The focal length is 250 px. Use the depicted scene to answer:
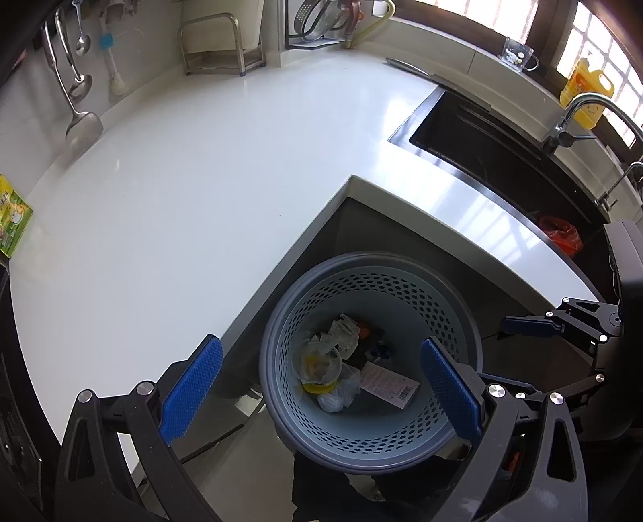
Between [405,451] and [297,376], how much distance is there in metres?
0.226

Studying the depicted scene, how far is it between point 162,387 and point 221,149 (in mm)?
296

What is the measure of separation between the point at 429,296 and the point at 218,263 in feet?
0.888

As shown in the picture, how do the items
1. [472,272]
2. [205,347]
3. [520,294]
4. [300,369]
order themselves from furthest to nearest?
1. [300,369]
2. [472,272]
3. [520,294]
4. [205,347]

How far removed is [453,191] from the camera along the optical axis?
0.263m

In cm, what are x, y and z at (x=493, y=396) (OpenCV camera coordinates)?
(5.9, 4.3, 6.0)

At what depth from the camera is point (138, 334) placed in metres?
0.173

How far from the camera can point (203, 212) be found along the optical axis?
0.231 meters

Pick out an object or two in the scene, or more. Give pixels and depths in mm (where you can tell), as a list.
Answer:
- barcoded paper slip (392, 384): 374 mm
- perforated blue bin (402, 288): 342 mm
- green-and-yellow pouch (11, 217)
- white countertop (169, 192): 242 mm
- red plastic bag (560, 237)
- dark sink (482, 136): 475 mm

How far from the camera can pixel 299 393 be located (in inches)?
14.04

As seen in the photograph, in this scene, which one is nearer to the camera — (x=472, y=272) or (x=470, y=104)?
(x=472, y=272)

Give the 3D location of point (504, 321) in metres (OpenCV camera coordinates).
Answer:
(0.163, 0.047, 0.172)

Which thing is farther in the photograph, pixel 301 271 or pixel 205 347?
pixel 301 271

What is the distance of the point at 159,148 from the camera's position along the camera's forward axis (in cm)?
28.3

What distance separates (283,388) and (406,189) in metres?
0.271

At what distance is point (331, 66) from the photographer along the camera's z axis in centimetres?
43.2

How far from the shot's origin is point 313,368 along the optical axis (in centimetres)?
41.9

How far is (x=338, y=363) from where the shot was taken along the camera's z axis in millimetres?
409
